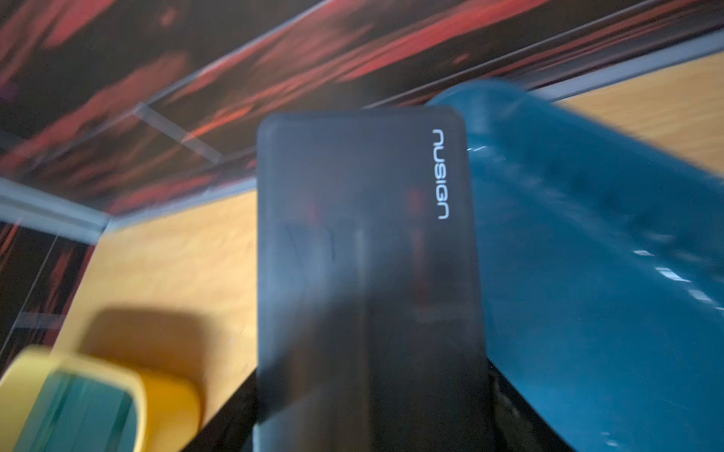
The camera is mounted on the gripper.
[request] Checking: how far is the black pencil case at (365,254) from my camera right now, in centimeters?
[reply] Close to 7.4 centimeters.
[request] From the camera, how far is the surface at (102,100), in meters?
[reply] The surface at (102,100) sits about 0.283 meters away.
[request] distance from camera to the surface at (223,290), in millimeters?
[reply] 350 millimeters, roughly.
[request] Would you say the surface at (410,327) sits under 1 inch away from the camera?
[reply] No.
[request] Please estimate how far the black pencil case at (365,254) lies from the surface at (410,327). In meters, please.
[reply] Around 0.023 meters.
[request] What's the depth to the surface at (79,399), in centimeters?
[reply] Depth: 34.1 centimeters.
